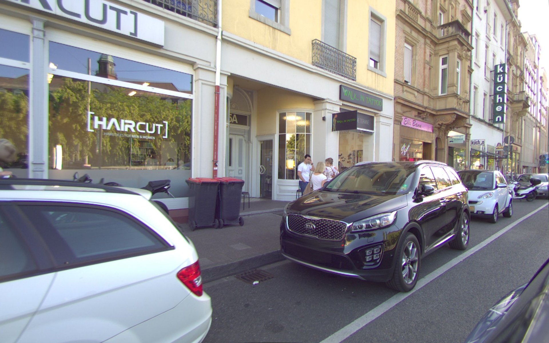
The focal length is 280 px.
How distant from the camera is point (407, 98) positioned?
13263mm

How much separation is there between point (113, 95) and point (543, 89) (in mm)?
64000

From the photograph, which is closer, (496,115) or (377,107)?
(377,107)

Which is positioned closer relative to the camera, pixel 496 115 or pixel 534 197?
pixel 534 197

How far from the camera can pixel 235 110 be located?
10715mm

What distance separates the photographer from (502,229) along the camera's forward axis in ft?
23.6

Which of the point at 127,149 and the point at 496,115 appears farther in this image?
the point at 496,115

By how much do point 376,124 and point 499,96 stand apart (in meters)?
18.7

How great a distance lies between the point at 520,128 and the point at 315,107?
36.1m

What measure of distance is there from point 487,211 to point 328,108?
559 centimetres

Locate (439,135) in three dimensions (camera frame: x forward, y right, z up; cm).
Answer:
(1693, 1009, 187)

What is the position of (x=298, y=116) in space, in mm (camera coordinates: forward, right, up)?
(12125, 1189, 2118)

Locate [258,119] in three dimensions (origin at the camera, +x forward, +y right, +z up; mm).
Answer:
(11085, -483, 1823)

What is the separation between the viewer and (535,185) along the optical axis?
15047 mm

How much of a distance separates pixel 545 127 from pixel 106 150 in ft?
210

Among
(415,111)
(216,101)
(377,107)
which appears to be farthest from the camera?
(415,111)

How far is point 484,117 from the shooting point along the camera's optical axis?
2198cm

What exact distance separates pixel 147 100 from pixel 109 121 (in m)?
1.57

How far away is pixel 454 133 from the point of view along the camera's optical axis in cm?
1793

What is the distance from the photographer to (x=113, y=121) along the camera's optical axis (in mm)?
10106

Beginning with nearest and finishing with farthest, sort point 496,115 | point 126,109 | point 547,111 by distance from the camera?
point 126,109 < point 496,115 < point 547,111

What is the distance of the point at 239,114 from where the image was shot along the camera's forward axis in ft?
40.0

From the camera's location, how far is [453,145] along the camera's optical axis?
20955 mm
